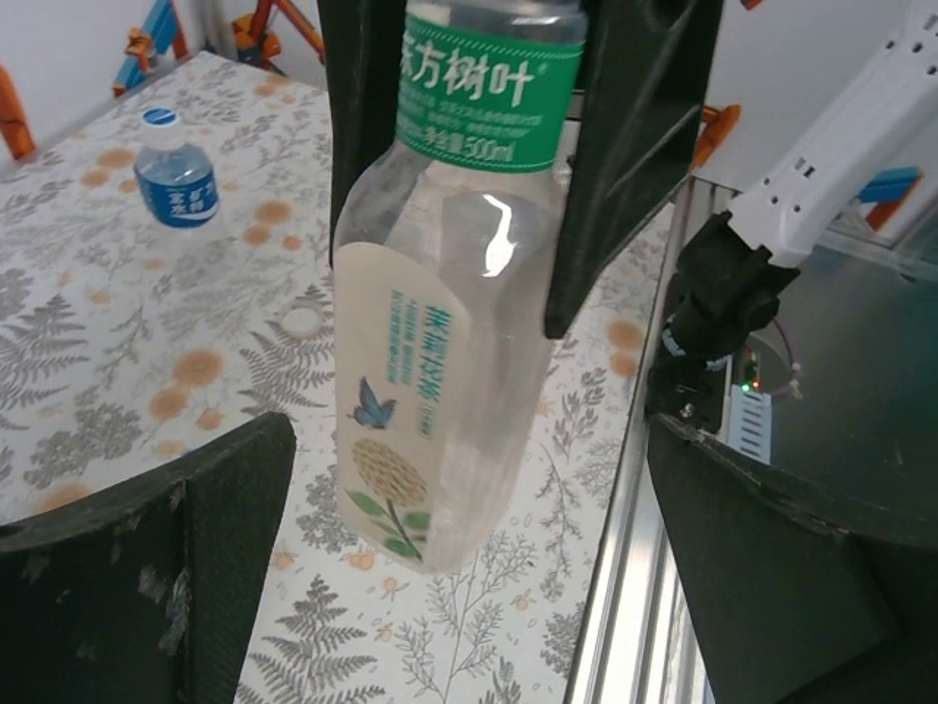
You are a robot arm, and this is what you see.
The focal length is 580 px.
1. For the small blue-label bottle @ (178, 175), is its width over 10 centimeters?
Nope.
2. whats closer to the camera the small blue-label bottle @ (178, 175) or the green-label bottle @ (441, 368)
green-label bottle
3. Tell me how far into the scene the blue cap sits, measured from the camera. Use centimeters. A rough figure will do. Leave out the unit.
45
